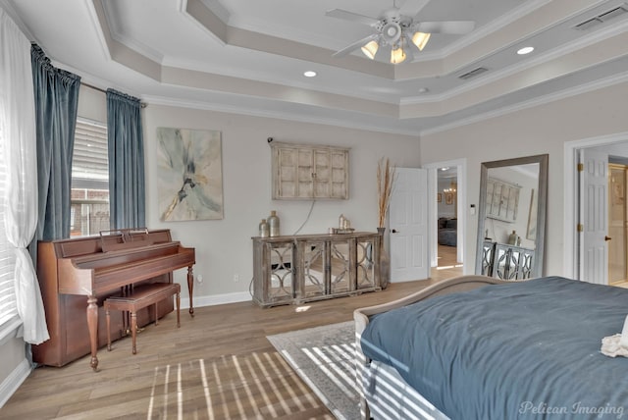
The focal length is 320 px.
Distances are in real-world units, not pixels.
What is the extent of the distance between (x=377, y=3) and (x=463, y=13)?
827 mm

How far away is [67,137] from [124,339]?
78.8 inches

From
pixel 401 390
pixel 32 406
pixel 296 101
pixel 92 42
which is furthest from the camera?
pixel 296 101

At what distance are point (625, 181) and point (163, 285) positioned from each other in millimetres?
7028

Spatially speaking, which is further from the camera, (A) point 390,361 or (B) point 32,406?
(B) point 32,406

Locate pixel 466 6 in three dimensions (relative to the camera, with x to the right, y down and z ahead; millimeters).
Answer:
(1375, -1835, 2914)

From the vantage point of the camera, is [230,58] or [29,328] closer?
[29,328]

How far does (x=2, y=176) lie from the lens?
2.33 meters

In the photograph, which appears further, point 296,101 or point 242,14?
point 296,101

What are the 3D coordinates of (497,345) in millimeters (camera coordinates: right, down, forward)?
(733, 541, 1288)

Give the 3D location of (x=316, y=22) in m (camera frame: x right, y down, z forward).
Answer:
(0.02, -1.87, 3.21)

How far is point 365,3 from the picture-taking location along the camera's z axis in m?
2.94

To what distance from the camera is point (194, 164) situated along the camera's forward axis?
416cm

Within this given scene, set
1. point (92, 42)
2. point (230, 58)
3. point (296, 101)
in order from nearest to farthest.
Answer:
point (92, 42) → point (230, 58) → point (296, 101)

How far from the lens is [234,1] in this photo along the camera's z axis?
2877mm

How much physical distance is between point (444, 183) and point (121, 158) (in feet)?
37.8

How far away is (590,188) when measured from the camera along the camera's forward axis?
3887 millimetres

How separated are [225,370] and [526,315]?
7.01 feet

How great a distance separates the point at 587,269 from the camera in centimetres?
388

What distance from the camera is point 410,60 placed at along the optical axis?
2.73 meters

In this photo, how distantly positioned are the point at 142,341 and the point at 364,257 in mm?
3002

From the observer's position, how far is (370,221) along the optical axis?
17.7ft

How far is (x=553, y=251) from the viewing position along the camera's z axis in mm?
3988
